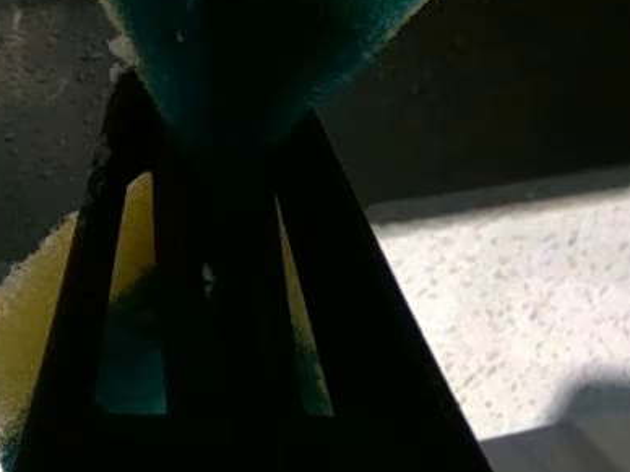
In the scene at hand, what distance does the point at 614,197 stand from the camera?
374 millimetres

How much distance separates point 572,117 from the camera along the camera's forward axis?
0.42 m

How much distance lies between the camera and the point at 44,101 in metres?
0.38

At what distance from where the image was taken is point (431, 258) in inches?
13.87

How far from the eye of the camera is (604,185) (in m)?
0.38

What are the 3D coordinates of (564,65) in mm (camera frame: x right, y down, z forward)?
(101, -72, 460)

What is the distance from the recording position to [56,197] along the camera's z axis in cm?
33.1

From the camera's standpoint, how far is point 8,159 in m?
0.35

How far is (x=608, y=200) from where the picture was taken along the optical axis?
37.3 centimetres

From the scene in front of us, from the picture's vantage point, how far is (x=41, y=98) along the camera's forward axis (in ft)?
1.27

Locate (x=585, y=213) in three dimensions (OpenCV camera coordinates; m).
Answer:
(0.086, -0.009, 0.371)

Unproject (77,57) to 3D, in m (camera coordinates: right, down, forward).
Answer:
(-0.096, -0.072, 0.415)
